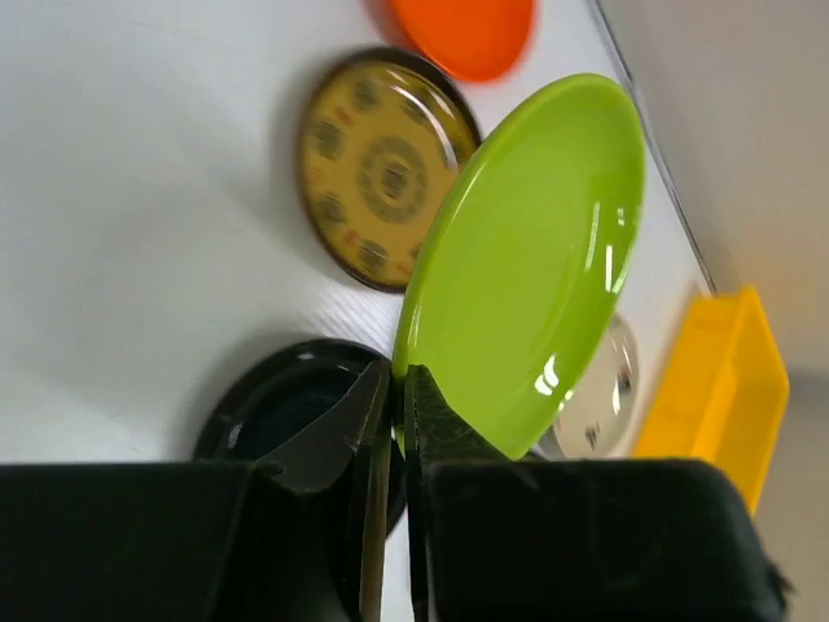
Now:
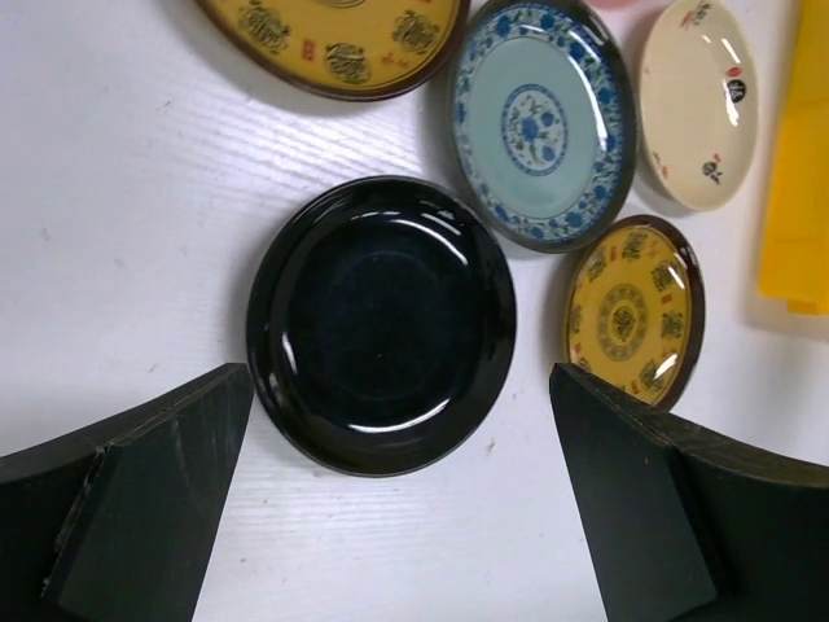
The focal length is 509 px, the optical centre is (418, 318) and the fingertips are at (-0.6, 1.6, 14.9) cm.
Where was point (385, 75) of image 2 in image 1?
[393, 276]
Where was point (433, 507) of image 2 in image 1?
out of view
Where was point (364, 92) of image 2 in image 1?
[375, 282]
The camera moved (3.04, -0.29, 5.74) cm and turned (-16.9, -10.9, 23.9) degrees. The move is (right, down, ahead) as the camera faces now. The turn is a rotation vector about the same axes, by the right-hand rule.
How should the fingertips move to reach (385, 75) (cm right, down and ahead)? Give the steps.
Same point in image 1: (393, 276)
Lens distortion: small
Corrected for the turn = (393, 276) rotated by (16.9, 10.9, -23.9) degrees = (441, 114)
Shift in x = 441 − 385 = 56 px
Pixels from centre = 441 − 418 = 23 px
Depth = (focal length × move right − pixels from centre × move ahead) ÷ shift = (509 × 3.04 − 23 × 5.74) ÷ 56 = (1547.36 − 132.02) ÷ 56 = 1415.34 ÷ 56 = 25.3 cm
Right of the camera = (x − centre x) × depth ÷ focal length = (385 − 418) × 25.3 ÷ 509 = -1.6 cm
Down from the camera = (y − centre y) × depth ÷ focal length = (75 − 318) × 25.3 ÷ 509 = -12.1 cm
From the fingertips = (right, down, depth) − fingertips = (-1.6, -12.1, 25.3) − (-0.6, 1.6, 14.9) = (-1.0, -13.7, 10.4) cm
If I closed now, would that point be between the fingertips? no
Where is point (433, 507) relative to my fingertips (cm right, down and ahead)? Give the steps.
Same point in image 1: out of view, so can't triangulate
Depth by eye ≈ 29.5 cm
Right of the camera = (x − centre x) × depth ÷ focal length = (433 − 418) × 29.5 ÷ 509 = 0.9 cm
Down from the camera = (y − centre y) × depth ÷ focal length = (507 − 318) × 29.5 ÷ 509 = 11.0 cm
From the fingertips = (right, down, depth) − fingertips = (0.9, 11.0, 29.5) − (-0.6, 1.6, 14.9) = (1.5, 9.4, 14.6) cm
If I closed now, would that point be between the fingertips? no
